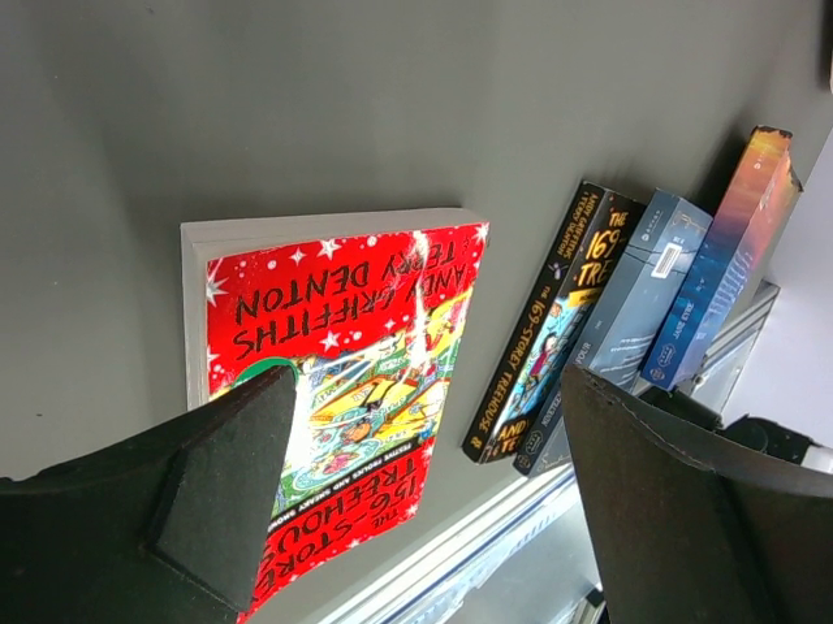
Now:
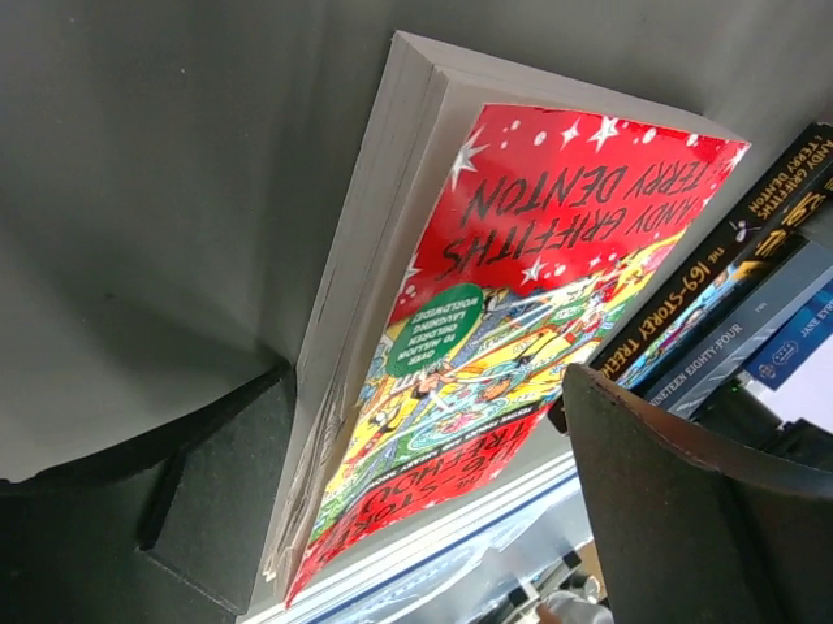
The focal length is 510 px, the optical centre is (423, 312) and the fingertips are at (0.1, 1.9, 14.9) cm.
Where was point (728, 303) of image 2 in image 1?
[580, 326]
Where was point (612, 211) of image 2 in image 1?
[378, 289]
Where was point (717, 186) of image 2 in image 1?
[480, 253]
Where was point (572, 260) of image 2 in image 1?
[364, 327]
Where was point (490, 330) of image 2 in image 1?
[317, 386]
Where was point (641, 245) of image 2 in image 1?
[430, 305]
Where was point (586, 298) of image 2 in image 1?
[403, 350]
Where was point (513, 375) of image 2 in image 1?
[369, 418]
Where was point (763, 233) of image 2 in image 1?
[572, 269]
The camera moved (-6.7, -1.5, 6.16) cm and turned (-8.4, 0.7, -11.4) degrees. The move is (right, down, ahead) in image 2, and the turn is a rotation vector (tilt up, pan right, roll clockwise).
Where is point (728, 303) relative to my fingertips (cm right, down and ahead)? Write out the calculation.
In image 1: (580, 326)
Lens distortion: small
With the camera's turn undone = (580, 326) rotated by (8.4, -0.7, 11.4) degrees = (575, 282)
Shift in x = 575 - 728 = -153 px
Pixels from centre = 575 - 423 = 152 px
Depth = (focal length × move right - pixels from centre × move ahead) / shift = (510 × (-6.7) - 152 × 6.16) / (-153) = (-3417 - 936.32) / (-153) = -4353.32 / (-153) = 28.5 cm
Right of the camera ≈ 17.2 cm
Down from the camera ≈ -0.5 cm
From the fingertips = (right, down, depth) - fingertips = (17.2, -0.5, 28.5) - (0.1, 1.9, 14.9) = (17.1, -2.4, 13.6) cm
If I closed now, would that point be between the fingertips? no
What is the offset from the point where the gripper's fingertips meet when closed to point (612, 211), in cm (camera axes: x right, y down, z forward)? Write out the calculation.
In image 1: (378, 289)
Lens distortion: small
With the camera's turn undone = (378, 289) rotated by (8.4, -0.7, 11.4) degrees = (384, 204)
Shift in x = 384 - 612 = -228 px
Pixels from centre = 384 - 423 = -39 px
Depth = (focal length × move right - pixels from centre × move ahead) / shift = (510 × (-6.7) - (-39) × 6.16) / (-228) = (-3417 - (-240.24)) / (-228) = -3176.76 / (-228) = 13.9 cm
Right of the camera = (x - centre x) × depth / focal length = (612 - 423) × 13.9 / 510 = 5.2 cm
Down from the camera = (y - centre y) × depth / focal length = (211 - 312) × 13.9 / 510 = -2.8 cm
From the fingertips = (right, down, depth) - fingertips = (5.2, -2.8, 13.9) - (0.1, 1.9, 14.9) = (5.1, -4.7, -1.0) cm
If I closed now, would that point be between the fingertips? no
